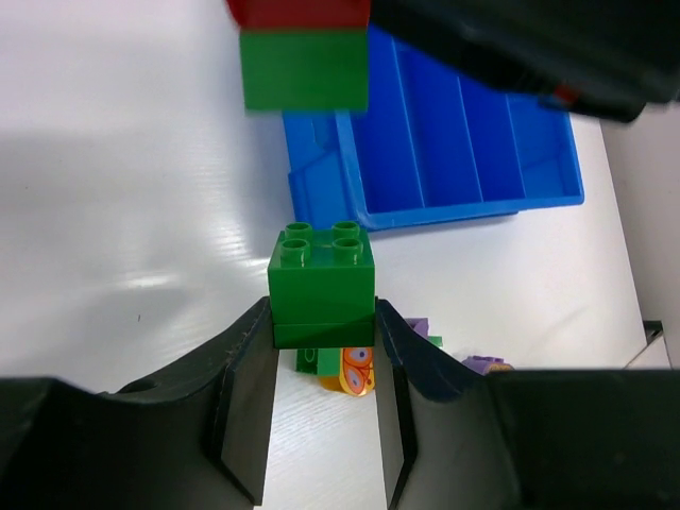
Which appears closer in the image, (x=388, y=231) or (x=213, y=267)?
(x=213, y=267)

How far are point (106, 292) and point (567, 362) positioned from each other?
1.866ft

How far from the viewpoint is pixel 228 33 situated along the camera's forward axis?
320 millimetres

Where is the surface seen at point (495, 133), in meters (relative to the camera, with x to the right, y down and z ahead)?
(0.166, -0.134, 0.453)

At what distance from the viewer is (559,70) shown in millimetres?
78

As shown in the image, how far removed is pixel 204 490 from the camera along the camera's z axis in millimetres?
72

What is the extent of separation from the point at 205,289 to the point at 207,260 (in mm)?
20

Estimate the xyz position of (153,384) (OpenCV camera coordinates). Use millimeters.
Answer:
(-34, 23, 74)

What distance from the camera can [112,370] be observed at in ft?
0.803

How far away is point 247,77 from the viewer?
10.7 centimetres

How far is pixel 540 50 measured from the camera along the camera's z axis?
0.074 metres

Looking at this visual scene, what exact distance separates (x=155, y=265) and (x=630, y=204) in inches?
32.86

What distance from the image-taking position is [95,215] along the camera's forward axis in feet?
0.819

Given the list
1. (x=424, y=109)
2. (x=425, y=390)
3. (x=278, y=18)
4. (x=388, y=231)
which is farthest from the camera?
(x=424, y=109)

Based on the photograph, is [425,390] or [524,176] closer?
[425,390]

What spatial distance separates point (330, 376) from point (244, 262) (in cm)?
10.4

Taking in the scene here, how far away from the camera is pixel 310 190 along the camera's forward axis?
1.030ft

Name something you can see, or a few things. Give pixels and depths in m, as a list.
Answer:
- green lego brick [321,281]: 0.127 m
